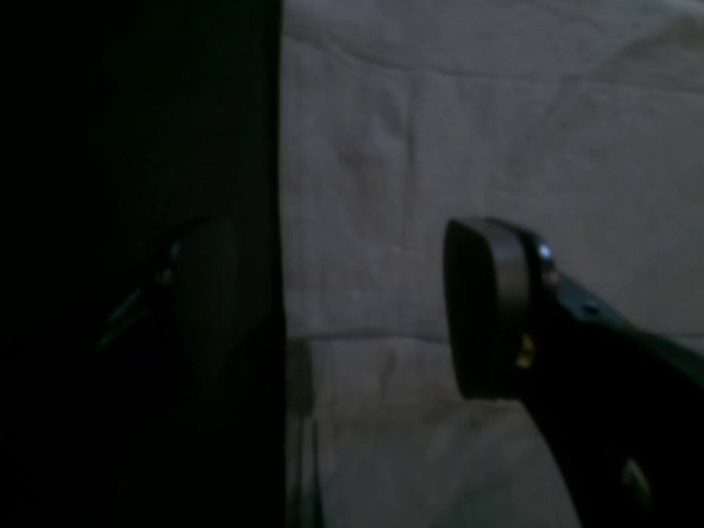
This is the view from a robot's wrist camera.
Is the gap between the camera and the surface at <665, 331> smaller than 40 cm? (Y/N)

Y.

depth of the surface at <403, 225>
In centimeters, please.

21.6 cm.

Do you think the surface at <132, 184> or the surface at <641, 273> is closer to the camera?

The surface at <132, 184>.

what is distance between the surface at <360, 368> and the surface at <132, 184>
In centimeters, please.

13.5 cm.

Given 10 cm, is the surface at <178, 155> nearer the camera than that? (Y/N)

N.

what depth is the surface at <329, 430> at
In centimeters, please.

19.7 cm.

